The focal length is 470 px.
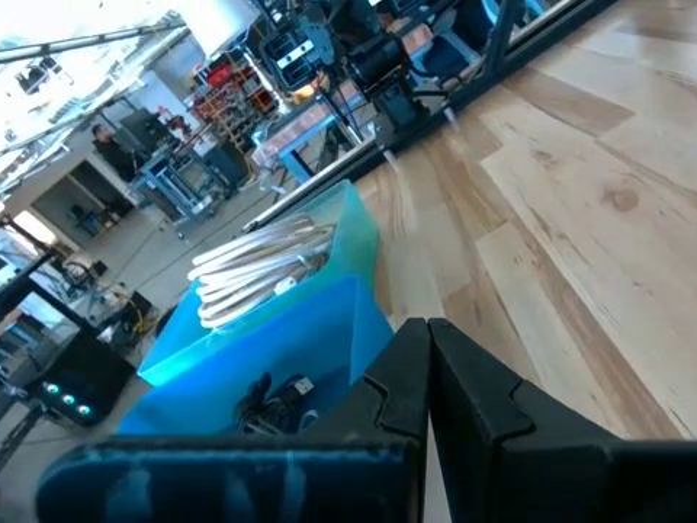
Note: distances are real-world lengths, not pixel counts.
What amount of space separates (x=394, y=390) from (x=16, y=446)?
3917 mm

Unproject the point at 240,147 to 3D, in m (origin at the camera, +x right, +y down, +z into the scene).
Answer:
(-1.208, -1.286, 5.449)

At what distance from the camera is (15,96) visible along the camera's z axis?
4722mm

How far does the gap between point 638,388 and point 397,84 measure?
0.580 metres

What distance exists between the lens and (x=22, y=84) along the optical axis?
4719 millimetres

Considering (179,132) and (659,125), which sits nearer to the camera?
(659,125)

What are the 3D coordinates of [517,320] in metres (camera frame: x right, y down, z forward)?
(0.115, 0.040, 0.309)

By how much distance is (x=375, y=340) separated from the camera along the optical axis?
314mm

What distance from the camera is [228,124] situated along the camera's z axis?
5.326 meters

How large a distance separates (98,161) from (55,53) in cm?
104.4

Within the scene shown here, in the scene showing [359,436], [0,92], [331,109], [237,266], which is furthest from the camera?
[0,92]

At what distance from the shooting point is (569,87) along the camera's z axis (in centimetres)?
52.3

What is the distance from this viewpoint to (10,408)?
328.1 centimetres

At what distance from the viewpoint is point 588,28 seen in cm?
62.6

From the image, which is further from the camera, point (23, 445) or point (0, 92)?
point (0, 92)

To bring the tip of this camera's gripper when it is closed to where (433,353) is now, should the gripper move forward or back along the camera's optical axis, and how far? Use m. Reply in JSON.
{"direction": "back", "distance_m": 0.021}

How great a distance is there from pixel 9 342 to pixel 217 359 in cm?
379.7

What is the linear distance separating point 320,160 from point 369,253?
1725 mm

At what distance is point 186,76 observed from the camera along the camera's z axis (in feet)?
16.833

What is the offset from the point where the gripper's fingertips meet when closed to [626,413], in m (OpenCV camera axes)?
(0.115, 0.054, 0.107)

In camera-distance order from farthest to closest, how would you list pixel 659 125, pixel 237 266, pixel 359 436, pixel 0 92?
pixel 0 92
pixel 237 266
pixel 659 125
pixel 359 436

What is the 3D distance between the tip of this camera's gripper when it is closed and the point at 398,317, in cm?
29.7

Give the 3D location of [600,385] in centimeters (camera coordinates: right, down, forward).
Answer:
(13.3, 6.6, 23.5)

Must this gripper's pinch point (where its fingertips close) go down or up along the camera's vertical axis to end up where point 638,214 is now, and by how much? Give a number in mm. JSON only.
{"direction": "up", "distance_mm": 53}

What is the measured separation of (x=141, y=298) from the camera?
15.215 feet

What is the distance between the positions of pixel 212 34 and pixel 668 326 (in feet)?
7.172

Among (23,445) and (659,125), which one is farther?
(23,445)
